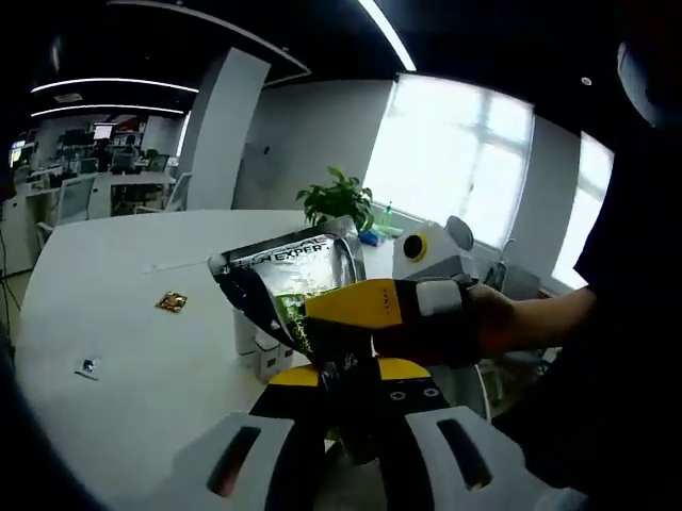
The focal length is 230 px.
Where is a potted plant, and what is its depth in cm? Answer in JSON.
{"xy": [341, 197], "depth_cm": 105.3}
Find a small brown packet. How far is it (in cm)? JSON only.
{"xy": [171, 301], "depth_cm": 37.3}
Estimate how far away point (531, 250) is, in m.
1.759
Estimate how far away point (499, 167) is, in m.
1.852
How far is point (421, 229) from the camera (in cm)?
20.5
